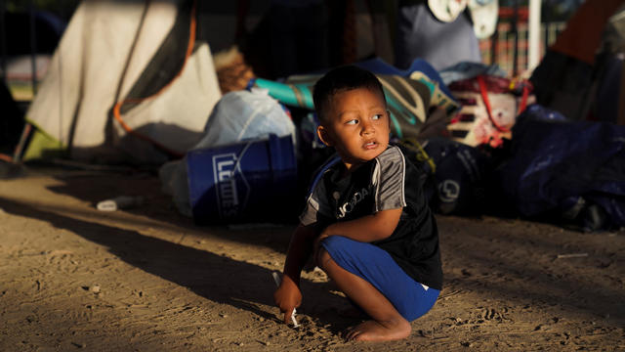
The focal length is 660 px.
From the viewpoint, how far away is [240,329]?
2.14m

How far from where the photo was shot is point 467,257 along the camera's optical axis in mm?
3055

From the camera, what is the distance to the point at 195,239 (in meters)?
3.39

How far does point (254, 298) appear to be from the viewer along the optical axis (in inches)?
96.7

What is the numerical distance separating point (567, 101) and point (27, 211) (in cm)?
475

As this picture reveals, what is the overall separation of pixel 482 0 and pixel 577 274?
3656 mm

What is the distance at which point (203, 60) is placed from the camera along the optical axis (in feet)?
19.6

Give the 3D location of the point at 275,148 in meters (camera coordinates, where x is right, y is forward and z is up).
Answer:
(-0.20, 3.58, 0.15)

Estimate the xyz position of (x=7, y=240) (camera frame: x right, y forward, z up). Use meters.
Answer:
(-1.50, 3.23, -0.32)

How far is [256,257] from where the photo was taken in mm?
3049

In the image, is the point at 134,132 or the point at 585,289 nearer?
the point at 585,289

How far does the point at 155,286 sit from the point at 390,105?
1891mm

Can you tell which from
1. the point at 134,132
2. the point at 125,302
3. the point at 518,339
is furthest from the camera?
the point at 134,132

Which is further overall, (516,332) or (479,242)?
(479,242)

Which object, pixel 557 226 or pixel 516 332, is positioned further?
pixel 557 226

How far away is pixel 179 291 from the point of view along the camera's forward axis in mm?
2525

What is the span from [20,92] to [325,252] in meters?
11.1

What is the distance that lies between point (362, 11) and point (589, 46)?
2.36 metres

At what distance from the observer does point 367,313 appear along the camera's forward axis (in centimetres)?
203

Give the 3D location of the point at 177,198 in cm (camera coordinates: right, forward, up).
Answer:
(-81, 395, -13)

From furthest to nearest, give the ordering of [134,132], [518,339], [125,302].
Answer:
[134,132], [125,302], [518,339]

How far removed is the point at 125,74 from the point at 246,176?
2.71 meters

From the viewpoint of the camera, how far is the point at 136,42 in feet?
19.2
